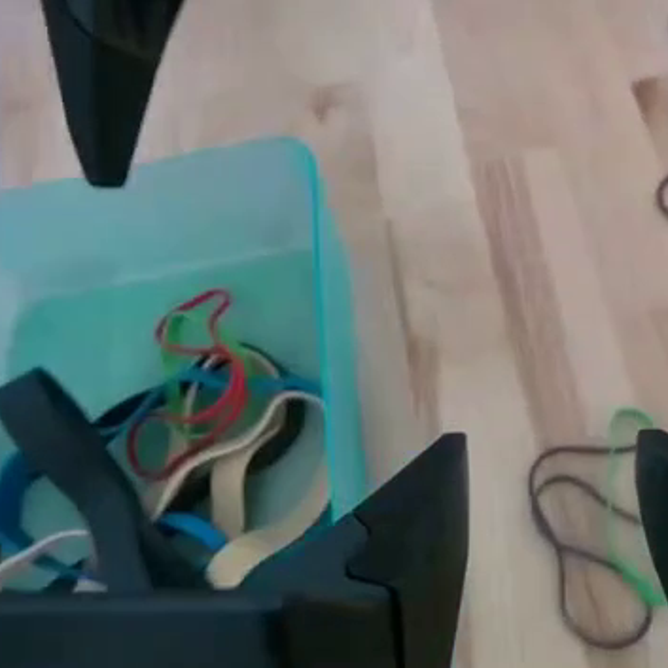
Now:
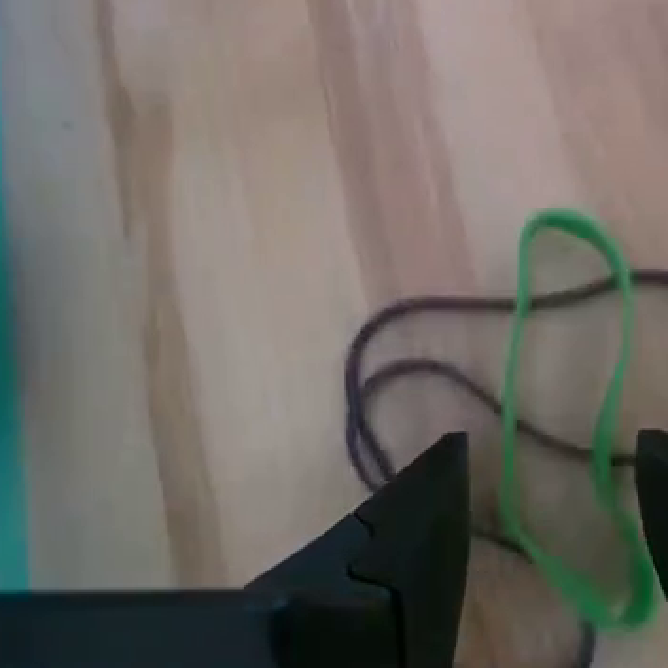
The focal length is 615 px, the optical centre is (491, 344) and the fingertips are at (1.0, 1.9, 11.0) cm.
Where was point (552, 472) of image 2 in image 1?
[629, 531]
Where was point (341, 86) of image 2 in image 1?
[520, 342]
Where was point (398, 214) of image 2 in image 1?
[550, 405]
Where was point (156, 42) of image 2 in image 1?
[429, 314]
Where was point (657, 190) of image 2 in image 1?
out of view
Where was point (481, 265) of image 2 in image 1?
[591, 431]
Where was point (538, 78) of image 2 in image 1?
[615, 342]
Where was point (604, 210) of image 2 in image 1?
[649, 408]
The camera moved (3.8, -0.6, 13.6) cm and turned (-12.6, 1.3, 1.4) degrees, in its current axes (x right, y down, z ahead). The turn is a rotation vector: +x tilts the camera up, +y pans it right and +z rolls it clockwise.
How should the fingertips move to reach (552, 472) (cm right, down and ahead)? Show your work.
Same point in image 1: (629, 531)
Lens distortion: small
Corrected for the turn = (629, 531) rotated by (12.6, -1.3, -1.4) degrees = (612, 387)
Shift in y = 387 - 472 = -85 px
Pixels from centre = 387 - 344 = 43 px
Depth = (focal length · move down - pixels from centre · move ahead) / shift = (615 · (-0.6) - 43 · 13.6) / (-85) = (-369 - 584.8) / (-85) = -953.8 / (-85) = 11.2 cm
Right of the camera = (x - centre x) · depth / focal length = (552 - 491) · 11.2 / 615 = 1.1 cm
Down from the camera = (y - centre y) · depth / focal length = (472 - 344) · 11.2 / 615 = 2.3 cm
Offset = (right, down, depth) - fingertips = (1.1, 2.3, 11.2) - (1.0, 1.9, 11.0) = (0.1, 0.4, 0.2) cm
Between the fingers? yes
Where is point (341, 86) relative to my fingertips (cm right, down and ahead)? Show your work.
Same point in image 1: (520, 342)
Lens distortion: small
Corrected for the turn = (520, 342) rotated by (12.6, -1.3, -1.4) degrees = (505, 204)
Shift in x = 505 - 341 = 164 px
Pixels from centre = 505 - 491 = 14 px
Depth = (focal length · move right - pixels from centre · move ahead) / shift = (615 · 3.8 - 14 · 13.6) / 164 = (2337 - 190.4) / 164 = 2146.6 / 164 = 13.1 cm
Right of the camera = (x - centre x) · depth / focal length = (341 - 491) · 13.1 / 615 = -3.2 cm
Down from the camera = (y - centre y) · depth / focal length = (86 - 344) · 13.1 / 615 = -5.5 cm
Offset = (right, down, depth) - fingertips = (-3.2, -5.5, 13.1) - (1.0, 1.9, 11.0) = (-4.2, -7.4, 2.1) cm
Between the fingers? no
